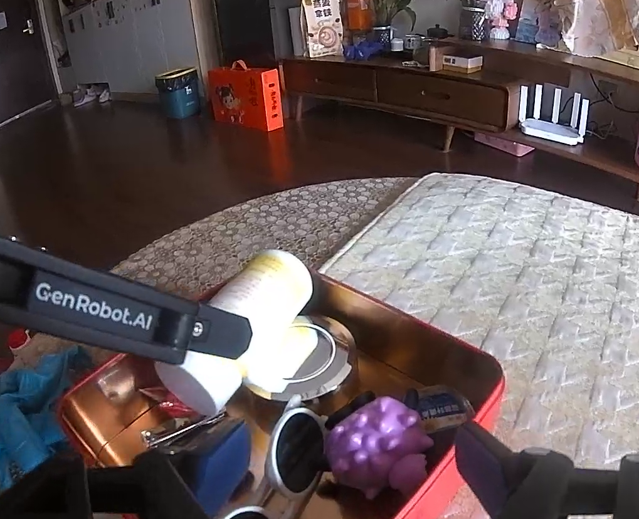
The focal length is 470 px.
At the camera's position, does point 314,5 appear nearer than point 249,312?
No

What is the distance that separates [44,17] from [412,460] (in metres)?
5.40

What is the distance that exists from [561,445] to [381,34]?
6.930 feet

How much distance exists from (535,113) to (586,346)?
5.165ft

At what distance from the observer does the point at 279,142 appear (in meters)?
2.11

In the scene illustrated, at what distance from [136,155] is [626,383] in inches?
97.76

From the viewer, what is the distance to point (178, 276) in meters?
0.44

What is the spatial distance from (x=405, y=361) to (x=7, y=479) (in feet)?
0.94

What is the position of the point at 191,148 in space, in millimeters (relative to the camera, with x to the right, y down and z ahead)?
(-640, -565, 2241)

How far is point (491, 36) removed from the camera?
5.345 ft

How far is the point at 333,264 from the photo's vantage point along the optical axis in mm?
420

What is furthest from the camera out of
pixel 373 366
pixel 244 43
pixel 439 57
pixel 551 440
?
pixel 244 43

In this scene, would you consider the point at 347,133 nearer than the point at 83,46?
Yes

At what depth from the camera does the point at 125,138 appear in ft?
8.72

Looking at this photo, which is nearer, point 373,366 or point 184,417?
point 184,417

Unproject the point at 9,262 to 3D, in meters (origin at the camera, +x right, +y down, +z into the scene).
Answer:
(-0.072, -0.002, 0.092)

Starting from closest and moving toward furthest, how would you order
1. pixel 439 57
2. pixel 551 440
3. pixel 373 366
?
1. pixel 551 440
2. pixel 373 366
3. pixel 439 57

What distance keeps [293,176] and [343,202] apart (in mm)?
1305

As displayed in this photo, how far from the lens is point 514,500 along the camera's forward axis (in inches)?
2.59

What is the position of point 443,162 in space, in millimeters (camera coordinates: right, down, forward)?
(479, -389, 1771)

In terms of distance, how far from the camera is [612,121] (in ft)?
4.95

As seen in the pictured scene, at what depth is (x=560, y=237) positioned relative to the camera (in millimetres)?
414

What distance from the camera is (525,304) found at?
0.35m
